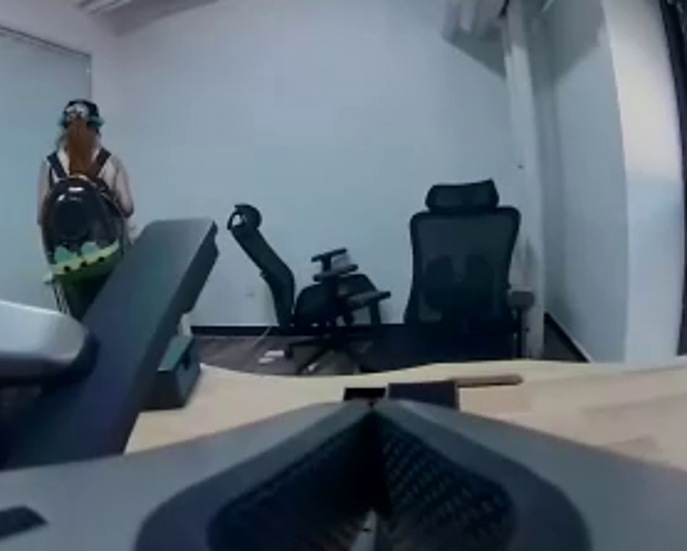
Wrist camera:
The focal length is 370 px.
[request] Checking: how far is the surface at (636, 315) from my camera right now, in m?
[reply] 1.13 metres
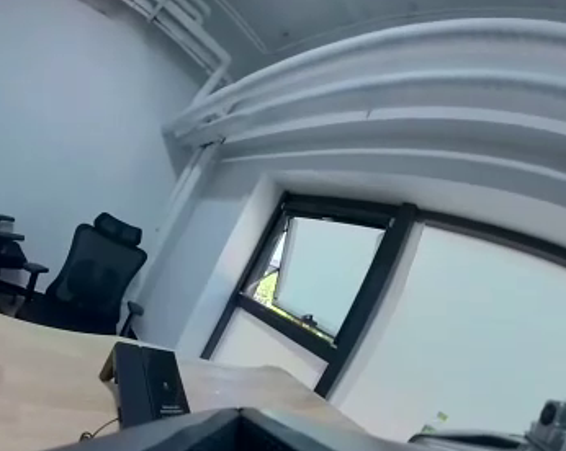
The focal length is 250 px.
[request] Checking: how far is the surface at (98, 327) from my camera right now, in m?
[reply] 1.01 metres
